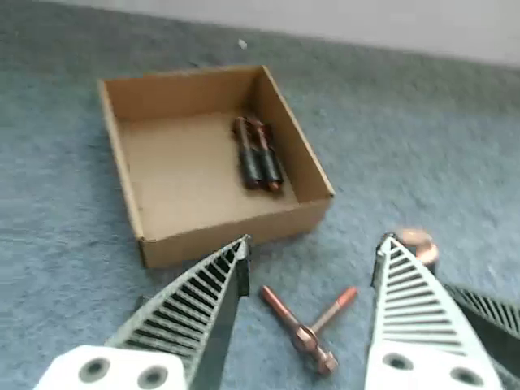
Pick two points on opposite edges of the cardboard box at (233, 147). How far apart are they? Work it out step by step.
True span ~ 15.3 cm
Edges: (120, 176), (301, 131)
Span in the image = sqrt((301 - 120)**2 + (176 - 131)**2) = 187 px
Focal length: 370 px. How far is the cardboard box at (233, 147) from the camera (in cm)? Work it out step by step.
Depth = focal length * true span / span in the image = 370 * 15.3 / 187 = 30.3 cm
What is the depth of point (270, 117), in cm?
36.0
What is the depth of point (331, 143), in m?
0.401
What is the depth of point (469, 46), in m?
0.502
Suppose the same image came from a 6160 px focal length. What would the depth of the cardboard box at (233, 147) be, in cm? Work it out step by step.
Depth = focal length * true span / span in the image = 6160 * 15.3 / 187 = 504.0 cm
